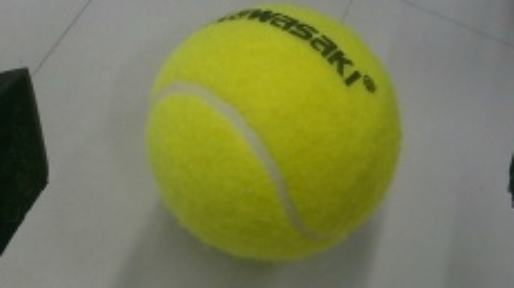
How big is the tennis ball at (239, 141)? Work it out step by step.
Real span ≈ 6.0 cm
Opposite edges: (150, 164), (396, 102)
Span in the image = √((396 - 150)² + (164 - 102)²) = 254 px
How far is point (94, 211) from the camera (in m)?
0.148
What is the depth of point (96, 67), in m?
0.171
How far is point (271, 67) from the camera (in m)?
0.103
